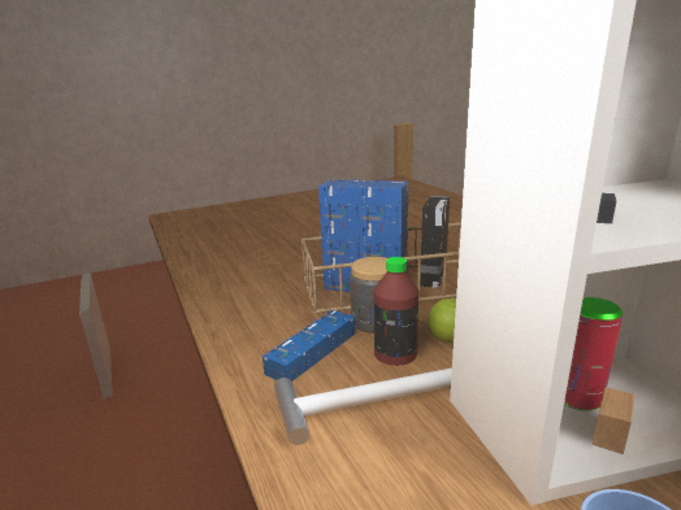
the box located at (308, 345) / the can located at (593, 353) distance: 37.8 centimeters.
the spot at (577, 166) z-depth: 39.7 centimeters.
excess range of the spot at (615, 184) relative to the spot at (675, 208): 9.7 centimeters.
farther target (the box located at (308, 345), the can located at (593, 353)): The box.
the spot at (667, 484)/the spot at (664, 312) closer to camera: The spot at (667, 484).
camera-to-spot at (170, 271) distance: 115.1 centimeters.
the spot at (650, 175) distance from lens: 63.3 centimeters.
distance the spot at (577, 166) to the spot at (667, 484): 37.6 centimeters.
